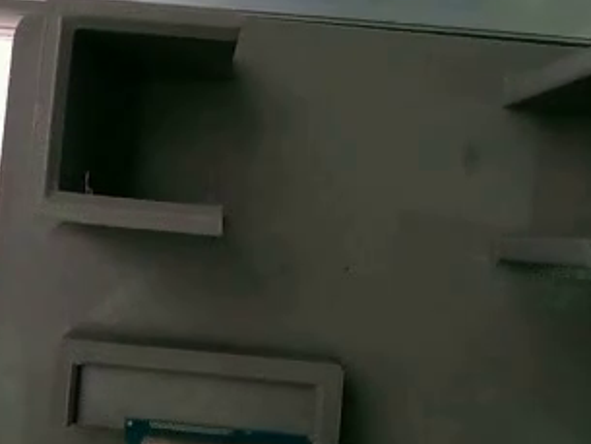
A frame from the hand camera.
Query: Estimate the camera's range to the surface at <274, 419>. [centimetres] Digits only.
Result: 15.9
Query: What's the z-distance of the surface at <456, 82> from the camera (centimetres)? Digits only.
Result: 17.5
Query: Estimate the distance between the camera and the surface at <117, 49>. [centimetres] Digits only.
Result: 14.1
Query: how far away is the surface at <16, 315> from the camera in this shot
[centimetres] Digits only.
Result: 16.1
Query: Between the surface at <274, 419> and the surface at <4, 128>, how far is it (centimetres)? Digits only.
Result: 8.5
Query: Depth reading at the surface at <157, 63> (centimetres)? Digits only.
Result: 15.1
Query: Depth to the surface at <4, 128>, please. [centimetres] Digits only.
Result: 16.3
